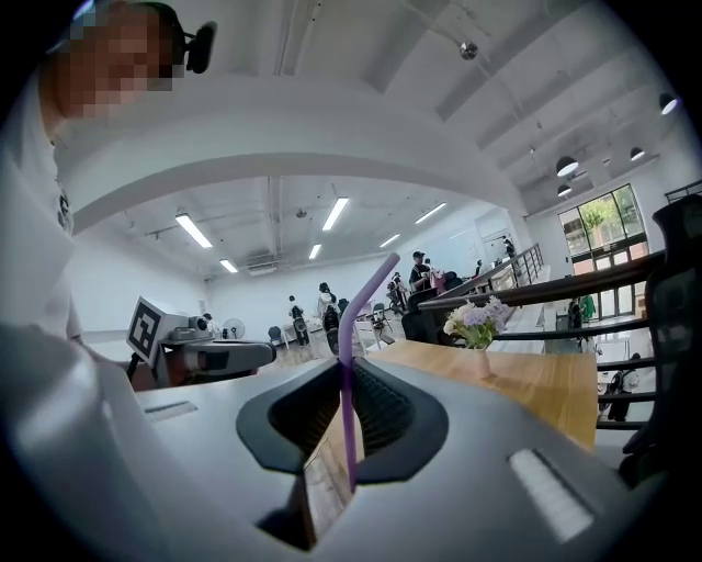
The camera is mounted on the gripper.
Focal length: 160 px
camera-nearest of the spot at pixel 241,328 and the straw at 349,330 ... The straw at 349,330.
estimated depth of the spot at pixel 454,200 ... 4.44 m.
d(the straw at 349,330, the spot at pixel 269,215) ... 4.12 m.
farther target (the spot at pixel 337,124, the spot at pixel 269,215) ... The spot at pixel 269,215.
